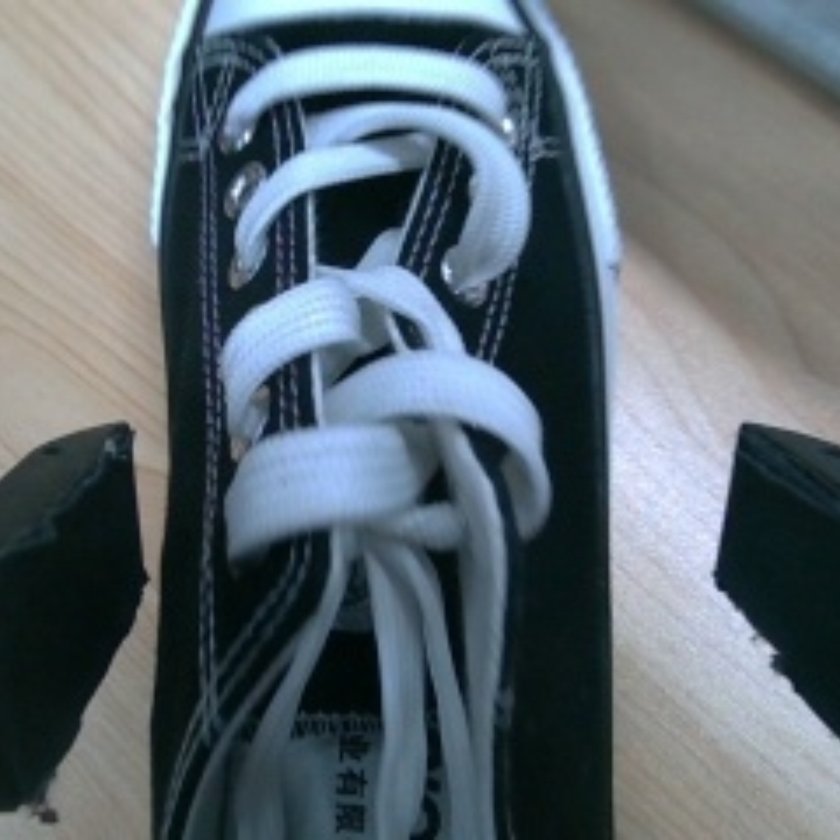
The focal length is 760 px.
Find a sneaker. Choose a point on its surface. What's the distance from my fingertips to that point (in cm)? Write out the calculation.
Where the fingertips would meet: pixel (422, 478), depth ≈ 11.2 cm
Sneaker: pixel (386, 229), depth ≈ 11.4 cm
Ahead = object depth - fingertip depth = 11.4 - 11.2 = 0.2 cm
Right of the fingertips ≈ -0.5 cm
Down from the fingertips ≈ -3.7 cm
Straight-line distance = √(ahead² + right² + down²) = √(0.2² + (-0.5)² + (-3.7)²) = 3.7 cm
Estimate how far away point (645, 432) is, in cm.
16.2
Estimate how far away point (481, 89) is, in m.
0.122
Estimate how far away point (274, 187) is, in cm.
11.2
